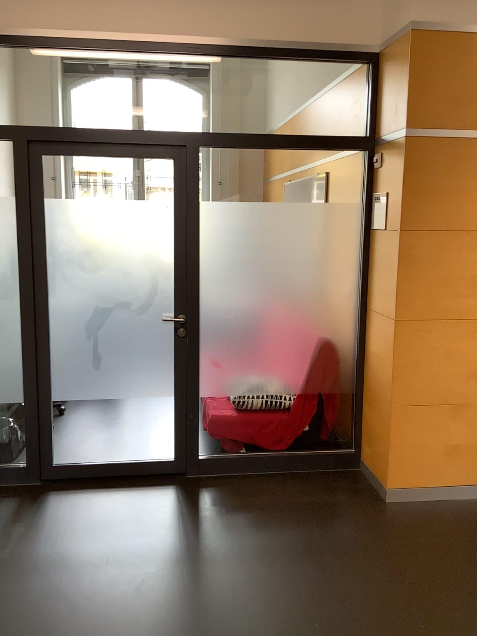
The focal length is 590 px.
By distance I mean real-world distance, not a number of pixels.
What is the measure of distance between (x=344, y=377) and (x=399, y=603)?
1.56m

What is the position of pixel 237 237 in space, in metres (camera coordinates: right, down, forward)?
(-0.01, -0.50, 3.60)

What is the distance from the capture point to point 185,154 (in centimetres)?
347

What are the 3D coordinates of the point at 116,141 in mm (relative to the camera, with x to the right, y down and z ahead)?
(-724, -1050, 3430)

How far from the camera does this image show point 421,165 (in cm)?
315

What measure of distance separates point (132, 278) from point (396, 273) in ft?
5.12

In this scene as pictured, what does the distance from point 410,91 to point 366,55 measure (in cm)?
55

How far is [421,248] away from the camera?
3.23 meters

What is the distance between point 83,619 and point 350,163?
3440mm

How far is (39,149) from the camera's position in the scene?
10.9 feet

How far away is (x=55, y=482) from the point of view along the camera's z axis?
362 centimetres

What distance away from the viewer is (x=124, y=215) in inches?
139

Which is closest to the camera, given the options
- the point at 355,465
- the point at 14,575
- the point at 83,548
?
the point at 14,575

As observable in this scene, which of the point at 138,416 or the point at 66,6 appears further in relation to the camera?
the point at 138,416

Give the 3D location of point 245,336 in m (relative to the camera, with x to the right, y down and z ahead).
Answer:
(0.05, 0.12, 3.71)

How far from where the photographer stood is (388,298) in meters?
3.41

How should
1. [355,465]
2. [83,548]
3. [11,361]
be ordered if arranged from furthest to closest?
1. [355,465]
2. [11,361]
3. [83,548]

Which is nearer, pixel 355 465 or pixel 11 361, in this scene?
pixel 11 361

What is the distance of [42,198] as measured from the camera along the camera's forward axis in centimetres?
343

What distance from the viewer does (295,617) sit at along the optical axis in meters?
2.46

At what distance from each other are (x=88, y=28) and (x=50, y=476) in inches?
104

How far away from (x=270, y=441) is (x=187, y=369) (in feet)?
2.45

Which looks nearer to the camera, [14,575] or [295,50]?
[14,575]
